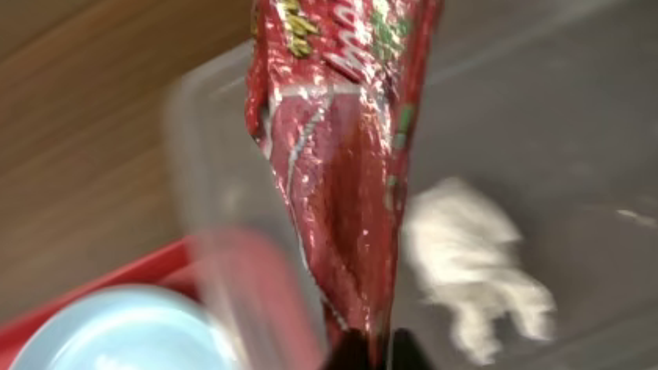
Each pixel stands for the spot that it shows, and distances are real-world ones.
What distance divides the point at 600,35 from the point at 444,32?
9.0 centimetres

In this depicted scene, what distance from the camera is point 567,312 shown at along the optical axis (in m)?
0.25

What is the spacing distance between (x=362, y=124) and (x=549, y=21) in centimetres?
25.1

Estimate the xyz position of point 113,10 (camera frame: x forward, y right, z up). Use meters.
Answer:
(0.395, -0.162, 0.133)

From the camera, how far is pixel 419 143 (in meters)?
0.30

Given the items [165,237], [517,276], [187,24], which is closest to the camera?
[517,276]

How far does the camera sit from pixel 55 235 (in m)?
0.37

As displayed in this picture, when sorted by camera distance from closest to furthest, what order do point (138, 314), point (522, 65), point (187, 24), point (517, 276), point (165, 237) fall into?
point (517, 276) < point (522, 65) < point (138, 314) < point (165, 237) < point (187, 24)

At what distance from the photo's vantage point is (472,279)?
242 mm

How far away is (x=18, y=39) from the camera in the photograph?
0.41m

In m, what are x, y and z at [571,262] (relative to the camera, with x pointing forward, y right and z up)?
(0.257, 0.127, -0.041)

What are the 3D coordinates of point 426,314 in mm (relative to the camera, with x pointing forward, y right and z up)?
(274, 53, -70)

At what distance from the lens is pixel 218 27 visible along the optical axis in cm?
36.1

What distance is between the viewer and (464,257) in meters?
0.24

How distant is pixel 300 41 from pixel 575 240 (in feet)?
0.74

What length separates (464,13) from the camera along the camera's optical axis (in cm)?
30.0

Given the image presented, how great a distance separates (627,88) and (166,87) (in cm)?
29.5

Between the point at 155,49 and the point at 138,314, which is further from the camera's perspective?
the point at 155,49

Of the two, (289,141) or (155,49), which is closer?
(289,141)

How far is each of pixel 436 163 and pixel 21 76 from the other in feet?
1.08

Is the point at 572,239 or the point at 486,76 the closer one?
the point at 572,239

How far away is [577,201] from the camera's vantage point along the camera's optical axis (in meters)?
0.26

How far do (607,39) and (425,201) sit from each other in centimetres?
14.2
